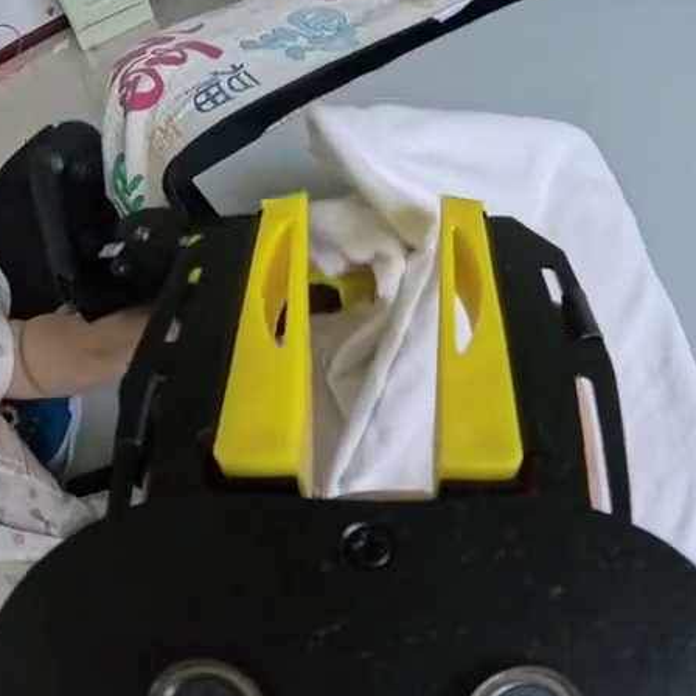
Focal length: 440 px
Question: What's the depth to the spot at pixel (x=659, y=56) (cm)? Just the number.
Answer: 47.4

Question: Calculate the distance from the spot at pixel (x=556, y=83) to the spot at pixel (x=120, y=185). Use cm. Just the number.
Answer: 70.2

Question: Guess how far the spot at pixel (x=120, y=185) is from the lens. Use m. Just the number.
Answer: 0.643

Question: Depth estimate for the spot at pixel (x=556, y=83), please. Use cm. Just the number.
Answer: 46.2

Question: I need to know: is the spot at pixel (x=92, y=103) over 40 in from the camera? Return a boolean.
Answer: true

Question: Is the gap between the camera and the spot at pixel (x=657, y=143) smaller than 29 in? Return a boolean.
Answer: true

